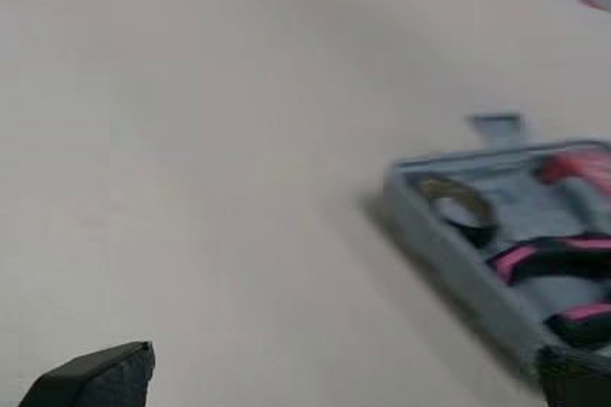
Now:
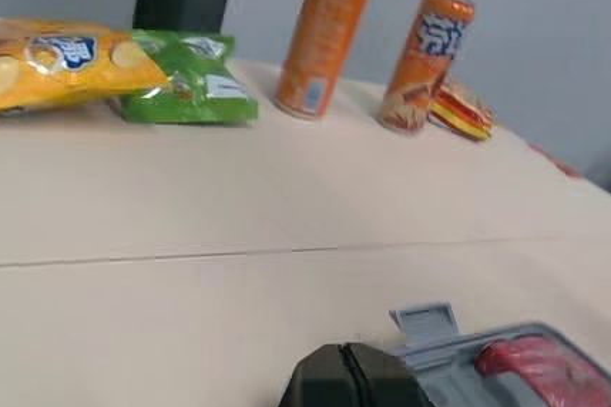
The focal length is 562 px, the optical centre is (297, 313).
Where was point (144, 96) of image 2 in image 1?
out of view
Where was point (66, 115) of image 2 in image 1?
out of view
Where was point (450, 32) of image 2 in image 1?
out of view
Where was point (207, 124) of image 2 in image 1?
out of view
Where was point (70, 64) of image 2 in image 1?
out of view
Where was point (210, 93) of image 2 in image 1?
out of view
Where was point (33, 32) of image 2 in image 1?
out of view
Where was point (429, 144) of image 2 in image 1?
out of view
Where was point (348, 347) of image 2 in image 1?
on the gripper
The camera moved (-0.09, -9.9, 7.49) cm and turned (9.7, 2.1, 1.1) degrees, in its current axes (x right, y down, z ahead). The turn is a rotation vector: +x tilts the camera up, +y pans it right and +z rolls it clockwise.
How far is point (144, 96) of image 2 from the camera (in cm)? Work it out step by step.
In image 1: out of view, so can't triangulate
Depth by eye ≈ 41.1 cm
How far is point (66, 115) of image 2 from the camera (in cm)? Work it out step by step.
In image 1: out of view, so can't triangulate
Depth by eye ≈ 37.6 cm
